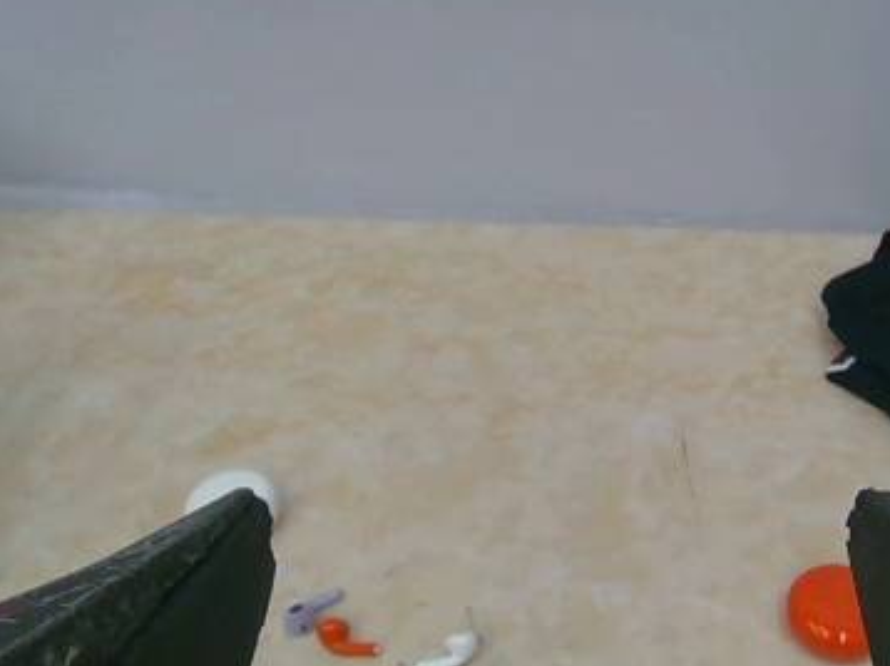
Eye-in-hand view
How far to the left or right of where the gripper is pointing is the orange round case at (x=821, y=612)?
Right by 110 millimeters

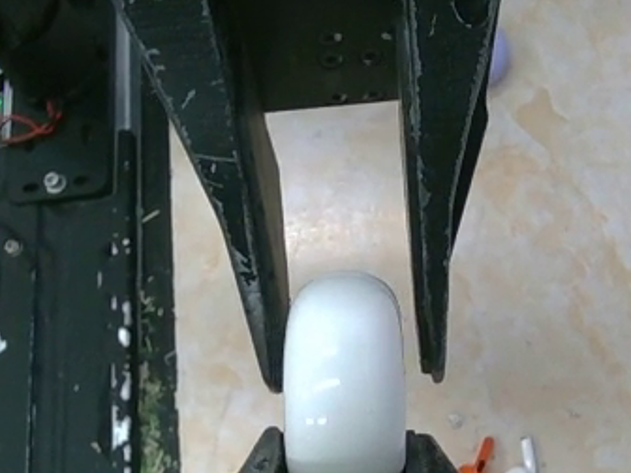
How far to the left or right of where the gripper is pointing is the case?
Left by 2 millimeters

